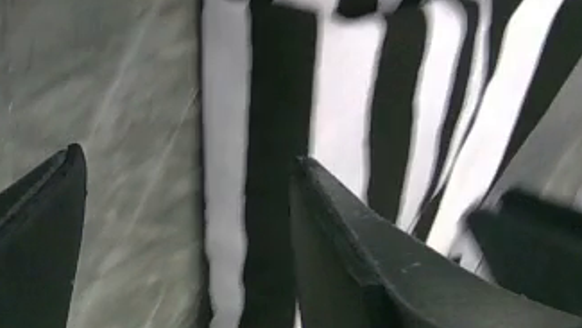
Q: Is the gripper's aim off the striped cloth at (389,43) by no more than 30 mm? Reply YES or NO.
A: NO
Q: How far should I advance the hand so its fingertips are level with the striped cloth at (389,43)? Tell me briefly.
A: Approximately 49 mm.
